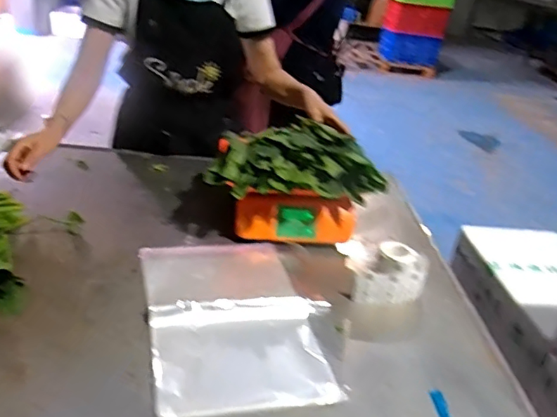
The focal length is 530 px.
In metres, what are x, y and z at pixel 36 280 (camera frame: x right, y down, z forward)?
(-0.393, 0.117, 0.866)

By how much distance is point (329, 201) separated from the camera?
1059 mm

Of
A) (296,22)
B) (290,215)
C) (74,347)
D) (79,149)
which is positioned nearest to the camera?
(74,347)

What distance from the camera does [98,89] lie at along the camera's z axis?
127.9 cm

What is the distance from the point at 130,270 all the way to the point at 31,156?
12.91 inches

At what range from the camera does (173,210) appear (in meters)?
1.12

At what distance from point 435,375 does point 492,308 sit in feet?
1.65

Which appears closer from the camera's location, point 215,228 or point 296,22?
point 215,228

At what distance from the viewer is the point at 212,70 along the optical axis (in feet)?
4.06

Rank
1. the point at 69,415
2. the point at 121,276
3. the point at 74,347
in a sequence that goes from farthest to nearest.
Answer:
the point at 121,276 > the point at 74,347 > the point at 69,415

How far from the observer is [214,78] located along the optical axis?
1250 millimetres

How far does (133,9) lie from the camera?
3.953 feet

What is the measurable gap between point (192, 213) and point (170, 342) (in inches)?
15.65

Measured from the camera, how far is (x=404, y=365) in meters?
0.80

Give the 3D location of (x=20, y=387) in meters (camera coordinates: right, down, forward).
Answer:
(-0.328, 0.229, 0.677)

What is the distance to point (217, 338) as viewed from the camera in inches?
30.57

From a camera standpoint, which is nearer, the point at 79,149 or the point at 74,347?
the point at 74,347

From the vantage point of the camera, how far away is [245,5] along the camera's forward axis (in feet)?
4.10

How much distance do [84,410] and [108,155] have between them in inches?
31.06

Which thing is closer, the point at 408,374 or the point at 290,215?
the point at 408,374

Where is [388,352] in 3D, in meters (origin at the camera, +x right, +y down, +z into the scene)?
(0.171, 0.224, 0.827)

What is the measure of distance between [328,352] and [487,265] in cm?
62.1

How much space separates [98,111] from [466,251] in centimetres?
98.2
